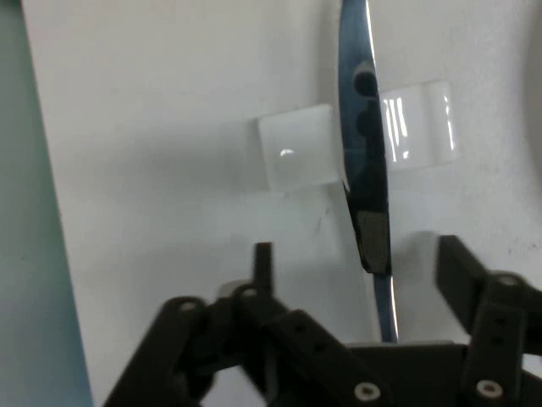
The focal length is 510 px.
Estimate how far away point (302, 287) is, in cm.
22.6
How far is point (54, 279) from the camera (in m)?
0.352
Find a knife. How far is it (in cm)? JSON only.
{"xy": [362, 144], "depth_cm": 19.6}
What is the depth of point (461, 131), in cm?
20.4
